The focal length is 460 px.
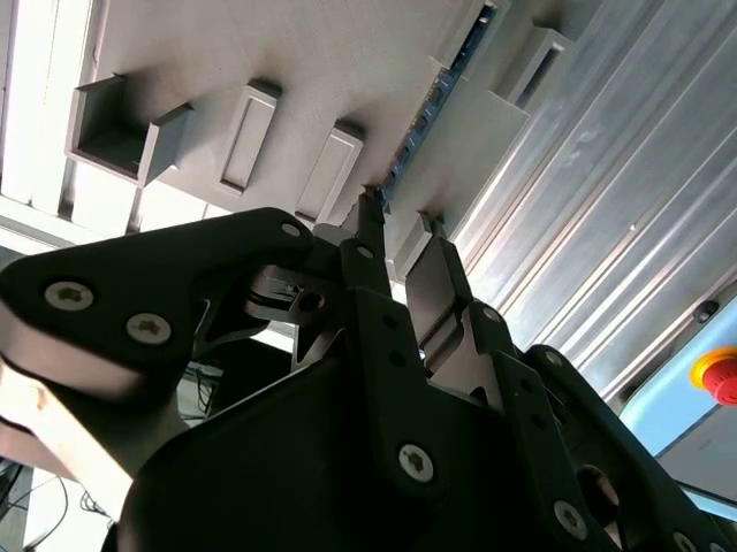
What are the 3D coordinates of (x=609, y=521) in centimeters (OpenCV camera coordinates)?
(4.9, 5.0, 9.1)

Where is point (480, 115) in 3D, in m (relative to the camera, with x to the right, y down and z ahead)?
(0.060, -0.083, 0.239)

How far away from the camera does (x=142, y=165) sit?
21.3 centimetres

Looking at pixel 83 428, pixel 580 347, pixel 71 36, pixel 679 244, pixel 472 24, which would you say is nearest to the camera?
pixel 83 428

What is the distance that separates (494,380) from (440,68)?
7.04 inches

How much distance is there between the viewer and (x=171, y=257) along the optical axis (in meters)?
0.086

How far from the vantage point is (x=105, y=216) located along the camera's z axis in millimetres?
276

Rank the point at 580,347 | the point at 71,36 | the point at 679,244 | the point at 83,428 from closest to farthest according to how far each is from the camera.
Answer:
the point at 83,428 < the point at 71,36 < the point at 679,244 < the point at 580,347

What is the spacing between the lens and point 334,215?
0.267 metres

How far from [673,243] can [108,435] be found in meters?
0.319

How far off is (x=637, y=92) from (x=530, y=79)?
0.242 feet

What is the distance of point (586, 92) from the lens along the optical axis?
0.781ft

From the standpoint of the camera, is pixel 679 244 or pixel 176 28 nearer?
pixel 176 28

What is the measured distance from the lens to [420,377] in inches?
3.29

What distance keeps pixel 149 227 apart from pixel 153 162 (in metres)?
0.076

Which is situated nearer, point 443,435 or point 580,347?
point 443,435

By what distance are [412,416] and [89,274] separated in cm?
5.8

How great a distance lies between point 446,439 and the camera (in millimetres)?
73

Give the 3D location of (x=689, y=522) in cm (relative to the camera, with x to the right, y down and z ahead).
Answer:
(6.1, 4.8, 8.6)

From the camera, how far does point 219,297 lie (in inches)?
3.78

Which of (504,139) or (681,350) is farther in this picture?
(681,350)

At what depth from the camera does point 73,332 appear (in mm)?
64

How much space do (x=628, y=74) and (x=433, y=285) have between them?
0.179 m
